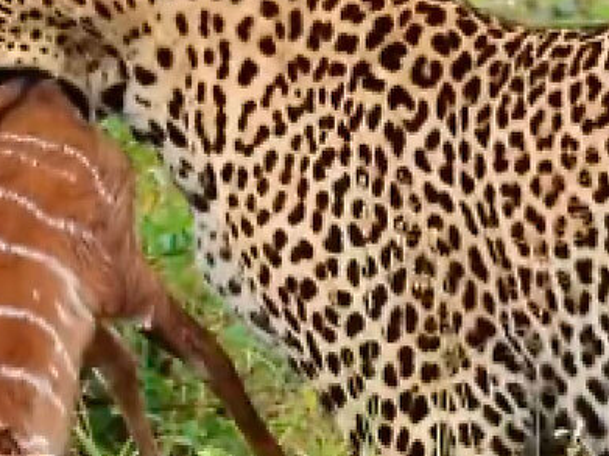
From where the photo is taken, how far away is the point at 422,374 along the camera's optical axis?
1229 centimetres

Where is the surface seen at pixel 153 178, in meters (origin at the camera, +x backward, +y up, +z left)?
(-16.33, 0.11, 0.32)

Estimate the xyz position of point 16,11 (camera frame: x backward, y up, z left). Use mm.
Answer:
(-13164, 368, 490)

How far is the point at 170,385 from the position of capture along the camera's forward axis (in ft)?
49.4

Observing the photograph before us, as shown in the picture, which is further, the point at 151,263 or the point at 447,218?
the point at 151,263

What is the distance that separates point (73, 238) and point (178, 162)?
23 cm

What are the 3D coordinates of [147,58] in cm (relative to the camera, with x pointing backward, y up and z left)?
(-1294, 28, 26)

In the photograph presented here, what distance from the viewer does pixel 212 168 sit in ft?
41.8

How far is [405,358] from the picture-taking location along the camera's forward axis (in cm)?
1230

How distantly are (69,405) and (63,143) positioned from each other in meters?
0.50

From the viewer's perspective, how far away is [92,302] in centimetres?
1305

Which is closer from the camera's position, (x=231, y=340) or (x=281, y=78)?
(x=281, y=78)

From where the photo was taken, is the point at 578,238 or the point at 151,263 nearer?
the point at 578,238

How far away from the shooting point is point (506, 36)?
41.4 ft

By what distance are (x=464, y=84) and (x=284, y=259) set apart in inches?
15.9

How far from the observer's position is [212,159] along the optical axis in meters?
12.7

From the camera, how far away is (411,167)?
40.7 feet

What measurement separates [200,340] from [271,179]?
2.19 ft

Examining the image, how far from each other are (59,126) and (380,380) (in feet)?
3.20

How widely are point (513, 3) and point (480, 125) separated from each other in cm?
705

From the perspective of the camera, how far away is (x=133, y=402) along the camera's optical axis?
13247mm
